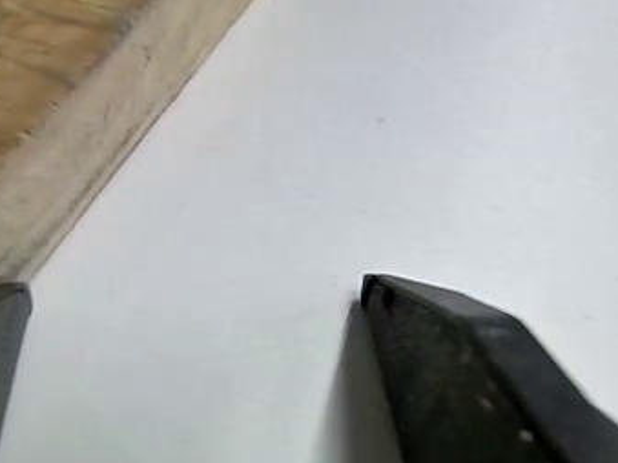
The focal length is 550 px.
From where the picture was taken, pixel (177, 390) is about 9.3 centimetres away.
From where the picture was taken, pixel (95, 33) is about 10.4 centimetres away.
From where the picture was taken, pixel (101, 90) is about 10.3 centimetres away.
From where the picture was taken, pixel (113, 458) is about 8.6 centimetres away.
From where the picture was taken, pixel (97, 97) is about 10.3 centimetres away.
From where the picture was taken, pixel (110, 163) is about 11.5 centimetres away.
